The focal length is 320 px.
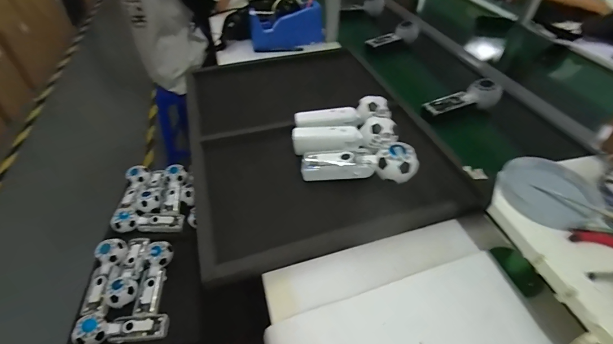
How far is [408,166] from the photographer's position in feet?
1.526

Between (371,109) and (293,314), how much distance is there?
366 mm

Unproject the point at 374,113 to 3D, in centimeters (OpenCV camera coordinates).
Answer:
(12.1, -10.5, 56.4)

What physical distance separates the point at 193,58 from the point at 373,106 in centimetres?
105.4

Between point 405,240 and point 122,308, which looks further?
point 122,308

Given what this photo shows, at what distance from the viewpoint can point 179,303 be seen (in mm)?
707

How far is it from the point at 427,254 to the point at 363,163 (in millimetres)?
158

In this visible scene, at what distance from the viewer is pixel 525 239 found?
342mm

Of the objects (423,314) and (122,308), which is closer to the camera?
(423,314)

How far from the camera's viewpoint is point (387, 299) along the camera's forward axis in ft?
1.248

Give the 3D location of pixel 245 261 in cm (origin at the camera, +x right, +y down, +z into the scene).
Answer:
(-7.6, 11.2, 39.6)

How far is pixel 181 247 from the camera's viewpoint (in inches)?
30.63

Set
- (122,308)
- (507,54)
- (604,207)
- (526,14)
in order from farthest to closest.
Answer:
(507,54) > (526,14) > (122,308) > (604,207)

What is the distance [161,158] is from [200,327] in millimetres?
1253

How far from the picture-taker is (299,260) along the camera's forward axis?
419mm

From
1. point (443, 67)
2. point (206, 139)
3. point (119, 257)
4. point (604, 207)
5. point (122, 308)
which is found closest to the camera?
point (604, 207)

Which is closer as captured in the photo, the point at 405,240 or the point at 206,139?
the point at 405,240

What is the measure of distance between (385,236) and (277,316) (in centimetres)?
18.0

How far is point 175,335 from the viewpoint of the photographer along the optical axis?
2.159 feet

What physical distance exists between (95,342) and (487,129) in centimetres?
100.7

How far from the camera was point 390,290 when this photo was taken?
386 millimetres

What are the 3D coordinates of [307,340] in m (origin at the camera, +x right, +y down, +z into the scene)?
(0.002, 0.186, 0.350)

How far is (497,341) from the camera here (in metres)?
0.350
